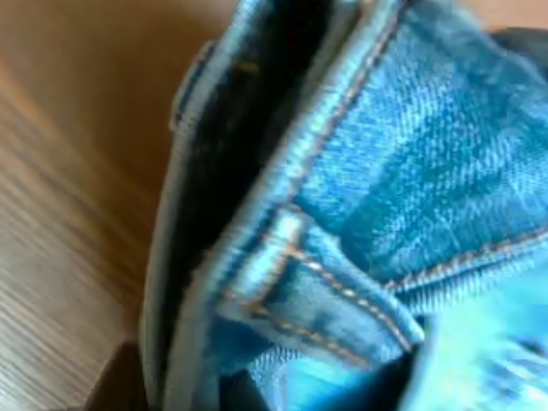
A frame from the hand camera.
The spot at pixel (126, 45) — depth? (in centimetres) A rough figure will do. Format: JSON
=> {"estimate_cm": 21}
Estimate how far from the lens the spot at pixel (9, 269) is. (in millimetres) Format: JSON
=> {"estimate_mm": 220}
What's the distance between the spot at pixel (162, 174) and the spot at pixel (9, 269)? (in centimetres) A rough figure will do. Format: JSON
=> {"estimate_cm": 8}
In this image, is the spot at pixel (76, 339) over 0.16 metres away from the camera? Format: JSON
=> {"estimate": true}
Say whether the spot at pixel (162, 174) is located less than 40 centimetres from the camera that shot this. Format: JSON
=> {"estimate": true}
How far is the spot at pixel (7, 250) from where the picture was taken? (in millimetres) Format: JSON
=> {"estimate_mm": 218}
